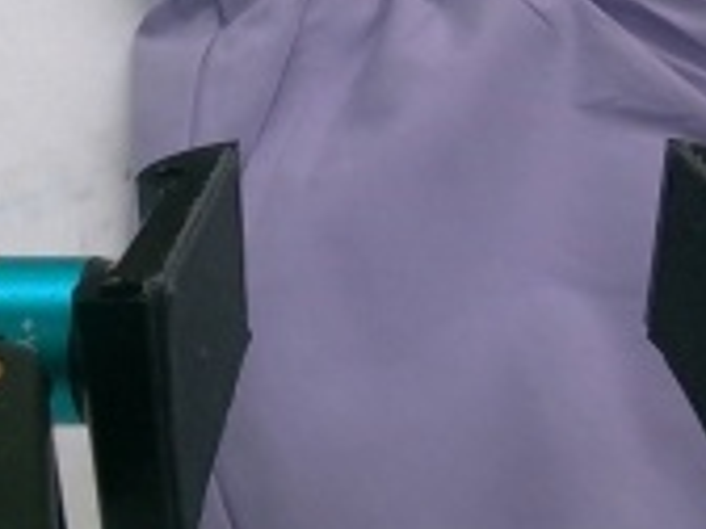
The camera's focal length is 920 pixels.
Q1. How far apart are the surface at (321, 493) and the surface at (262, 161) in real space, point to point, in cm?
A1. Close to 7.6 centimetres.

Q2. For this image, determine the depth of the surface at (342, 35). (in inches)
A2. The camera is 8.9 inches from the surface at (342, 35).

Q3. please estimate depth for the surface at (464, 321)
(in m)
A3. Looks like 0.182 metres.

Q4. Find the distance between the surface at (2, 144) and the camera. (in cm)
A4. That's 20.1 centimetres.

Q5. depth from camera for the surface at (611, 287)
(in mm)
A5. About 192 millimetres.

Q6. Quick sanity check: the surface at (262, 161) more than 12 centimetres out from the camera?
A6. Yes.

